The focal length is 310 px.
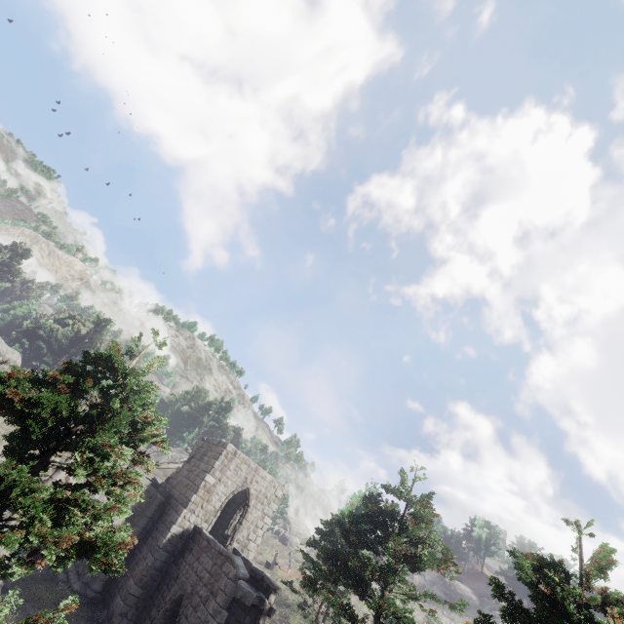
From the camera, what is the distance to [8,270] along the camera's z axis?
47719mm

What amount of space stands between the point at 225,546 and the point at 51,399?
17.5 m

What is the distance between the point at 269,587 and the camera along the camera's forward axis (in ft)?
52.4

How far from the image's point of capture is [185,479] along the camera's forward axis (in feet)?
68.1

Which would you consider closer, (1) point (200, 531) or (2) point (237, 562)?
(2) point (237, 562)

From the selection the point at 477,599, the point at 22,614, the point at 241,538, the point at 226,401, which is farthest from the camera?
the point at 477,599

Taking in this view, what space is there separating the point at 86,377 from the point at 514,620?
36.8ft

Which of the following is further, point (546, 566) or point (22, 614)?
point (22, 614)

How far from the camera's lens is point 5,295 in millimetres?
57469

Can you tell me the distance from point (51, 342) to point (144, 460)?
39.8m

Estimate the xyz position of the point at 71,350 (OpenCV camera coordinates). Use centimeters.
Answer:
(-3052, 489, 3962)

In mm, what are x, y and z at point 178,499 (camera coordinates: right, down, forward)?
(-8278, 11674, 19406)

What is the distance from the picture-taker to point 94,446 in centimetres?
748

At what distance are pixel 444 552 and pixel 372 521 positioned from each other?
3.42 metres

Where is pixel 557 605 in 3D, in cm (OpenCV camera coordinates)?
(500, 600, 636)

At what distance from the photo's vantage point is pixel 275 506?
21.7 metres

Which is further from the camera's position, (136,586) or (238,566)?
(136,586)

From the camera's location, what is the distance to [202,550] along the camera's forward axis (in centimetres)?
1638

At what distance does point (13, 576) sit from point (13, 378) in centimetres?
475

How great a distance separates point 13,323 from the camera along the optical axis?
52844 millimetres

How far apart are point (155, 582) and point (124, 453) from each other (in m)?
14.8

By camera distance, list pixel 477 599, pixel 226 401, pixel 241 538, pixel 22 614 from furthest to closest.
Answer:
pixel 477 599
pixel 226 401
pixel 241 538
pixel 22 614

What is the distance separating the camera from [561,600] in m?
6.41
